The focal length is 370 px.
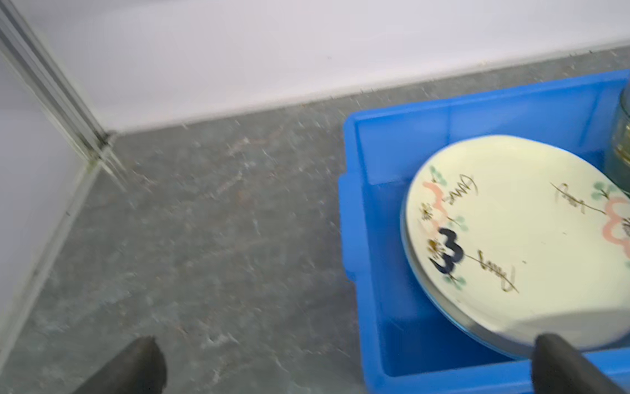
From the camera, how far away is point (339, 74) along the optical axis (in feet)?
1.868

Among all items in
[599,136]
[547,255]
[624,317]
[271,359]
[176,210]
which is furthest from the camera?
[176,210]

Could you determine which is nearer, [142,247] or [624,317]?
[624,317]

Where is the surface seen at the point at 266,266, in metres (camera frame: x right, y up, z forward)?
(-0.048, -0.065, 0.409)

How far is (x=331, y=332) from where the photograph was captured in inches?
14.03

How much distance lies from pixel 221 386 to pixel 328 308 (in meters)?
0.109

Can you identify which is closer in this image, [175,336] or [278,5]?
[175,336]

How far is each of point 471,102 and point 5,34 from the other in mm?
572

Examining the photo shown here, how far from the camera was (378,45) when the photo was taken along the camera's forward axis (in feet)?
1.763

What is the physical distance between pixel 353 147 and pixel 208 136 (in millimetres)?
284

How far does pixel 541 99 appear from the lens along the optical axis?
0.352 meters

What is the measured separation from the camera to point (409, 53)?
547 millimetres

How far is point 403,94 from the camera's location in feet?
1.743

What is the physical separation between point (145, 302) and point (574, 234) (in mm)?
416

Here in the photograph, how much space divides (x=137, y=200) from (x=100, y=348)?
0.173 meters

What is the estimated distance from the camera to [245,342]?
0.368 meters

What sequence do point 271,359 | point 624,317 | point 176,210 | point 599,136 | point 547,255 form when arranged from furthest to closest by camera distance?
point 176,210 → point 599,136 → point 271,359 → point 547,255 → point 624,317

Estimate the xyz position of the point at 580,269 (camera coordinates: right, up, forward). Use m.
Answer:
(0.219, -0.054, 0.304)

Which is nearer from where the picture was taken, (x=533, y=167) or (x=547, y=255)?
(x=547, y=255)

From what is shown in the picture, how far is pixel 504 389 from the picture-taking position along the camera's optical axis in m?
0.217

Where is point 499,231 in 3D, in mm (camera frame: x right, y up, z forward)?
(168, -28, 336)

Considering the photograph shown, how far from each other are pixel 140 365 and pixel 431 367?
274 mm

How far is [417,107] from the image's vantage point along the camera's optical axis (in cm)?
36.5
